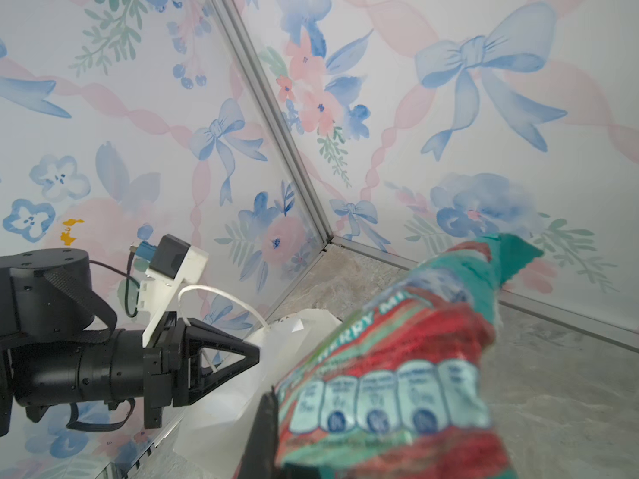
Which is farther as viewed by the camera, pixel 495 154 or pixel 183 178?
pixel 183 178

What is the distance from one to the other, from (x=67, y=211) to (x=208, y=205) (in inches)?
9.72

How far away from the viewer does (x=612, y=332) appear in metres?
0.475

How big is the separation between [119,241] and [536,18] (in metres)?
0.637

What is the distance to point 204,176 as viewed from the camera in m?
0.588

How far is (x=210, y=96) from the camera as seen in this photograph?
0.564 metres

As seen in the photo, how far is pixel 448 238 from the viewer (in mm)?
584

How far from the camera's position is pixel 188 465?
0.513 metres

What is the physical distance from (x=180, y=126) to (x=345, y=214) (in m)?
0.423

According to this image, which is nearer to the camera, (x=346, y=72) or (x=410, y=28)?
(x=410, y=28)

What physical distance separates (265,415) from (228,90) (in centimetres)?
63.7

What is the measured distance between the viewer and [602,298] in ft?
1.547

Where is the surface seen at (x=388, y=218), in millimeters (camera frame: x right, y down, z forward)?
(142, -42, 662)

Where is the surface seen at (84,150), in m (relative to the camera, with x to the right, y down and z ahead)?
(-0.383, -0.136, 0.426)

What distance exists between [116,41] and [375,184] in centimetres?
51.4

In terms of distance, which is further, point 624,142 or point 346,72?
point 346,72

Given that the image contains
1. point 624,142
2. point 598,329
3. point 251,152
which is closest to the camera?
point 624,142

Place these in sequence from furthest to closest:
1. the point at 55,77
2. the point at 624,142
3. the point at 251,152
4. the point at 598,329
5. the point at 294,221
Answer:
the point at 294,221, the point at 251,152, the point at 598,329, the point at 55,77, the point at 624,142

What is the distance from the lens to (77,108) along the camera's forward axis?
0.410 metres

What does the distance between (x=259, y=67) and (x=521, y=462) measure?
2.400 ft

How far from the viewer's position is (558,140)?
382 mm

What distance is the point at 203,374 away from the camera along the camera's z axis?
0.282 meters

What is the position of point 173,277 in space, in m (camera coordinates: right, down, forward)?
(-0.133, 0.032, 0.247)
